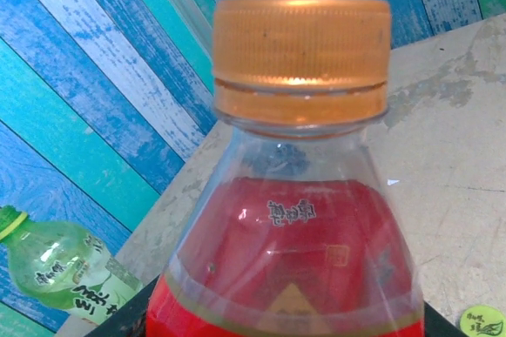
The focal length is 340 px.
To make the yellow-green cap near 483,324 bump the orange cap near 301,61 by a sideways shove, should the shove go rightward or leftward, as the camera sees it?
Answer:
leftward
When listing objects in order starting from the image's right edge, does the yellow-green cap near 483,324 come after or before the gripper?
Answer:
before
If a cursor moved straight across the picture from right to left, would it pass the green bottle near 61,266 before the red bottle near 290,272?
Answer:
no
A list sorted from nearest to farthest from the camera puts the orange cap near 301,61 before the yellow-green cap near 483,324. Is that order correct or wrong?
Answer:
correct
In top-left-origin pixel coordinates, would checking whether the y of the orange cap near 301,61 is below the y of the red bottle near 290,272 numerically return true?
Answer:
yes
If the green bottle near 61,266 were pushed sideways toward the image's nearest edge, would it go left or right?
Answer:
left
